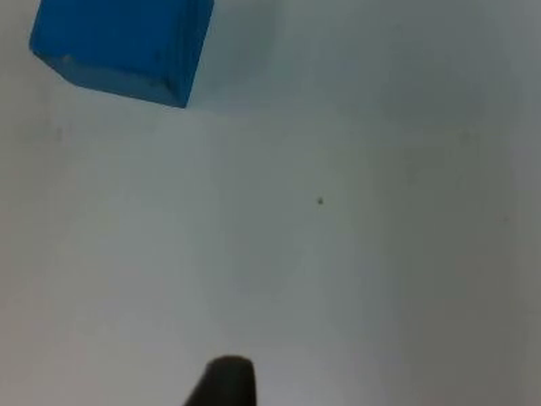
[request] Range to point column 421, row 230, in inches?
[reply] 13.0 in
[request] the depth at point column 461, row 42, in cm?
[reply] 33.8 cm
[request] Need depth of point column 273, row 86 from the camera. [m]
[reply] 0.344 m
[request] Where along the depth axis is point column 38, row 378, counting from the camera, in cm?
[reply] 33.7 cm
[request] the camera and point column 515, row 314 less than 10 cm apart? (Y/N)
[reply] N
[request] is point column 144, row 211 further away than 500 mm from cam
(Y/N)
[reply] N
